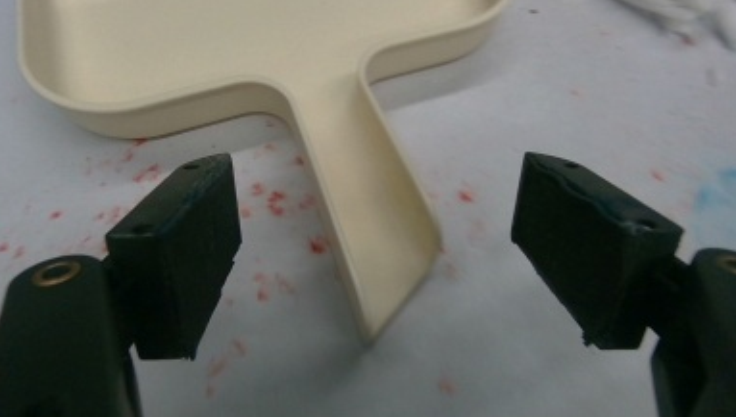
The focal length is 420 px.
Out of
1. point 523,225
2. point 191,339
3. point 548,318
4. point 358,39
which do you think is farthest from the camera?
point 358,39

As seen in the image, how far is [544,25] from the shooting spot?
0.176 metres

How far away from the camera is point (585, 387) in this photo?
0.379 ft

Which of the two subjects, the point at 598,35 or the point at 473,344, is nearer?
the point at 473,344

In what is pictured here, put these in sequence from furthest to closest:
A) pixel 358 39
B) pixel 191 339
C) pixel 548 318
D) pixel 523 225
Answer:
pixel 358 39 → pixel 548 318 → pixel 523 225 → pixel 191 339

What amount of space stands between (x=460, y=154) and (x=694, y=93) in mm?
101

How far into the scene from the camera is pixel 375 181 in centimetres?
13.8

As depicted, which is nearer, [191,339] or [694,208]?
[191,339]

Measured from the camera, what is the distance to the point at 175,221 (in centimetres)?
7.1

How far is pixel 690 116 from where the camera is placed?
0.524 feet

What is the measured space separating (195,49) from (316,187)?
0.078 meters

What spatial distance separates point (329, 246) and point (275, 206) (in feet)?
0.072

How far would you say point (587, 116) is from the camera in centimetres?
15.6

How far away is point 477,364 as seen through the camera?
0.116 metres

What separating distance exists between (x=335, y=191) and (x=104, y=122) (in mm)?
76

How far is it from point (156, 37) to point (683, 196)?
0.658 feet

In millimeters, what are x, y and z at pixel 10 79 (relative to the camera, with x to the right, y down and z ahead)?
(-130, -47, 147)

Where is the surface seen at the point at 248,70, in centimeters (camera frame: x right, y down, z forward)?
(-4.5, -5.2, 15.5)

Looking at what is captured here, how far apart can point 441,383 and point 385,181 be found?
0.207 ft

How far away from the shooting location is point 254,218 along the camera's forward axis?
0.130 metres

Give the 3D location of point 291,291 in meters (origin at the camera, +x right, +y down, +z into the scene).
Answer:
(-0.023, 0.024, 0.121)

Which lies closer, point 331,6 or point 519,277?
point 519,277

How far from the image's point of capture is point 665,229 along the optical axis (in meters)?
0.071
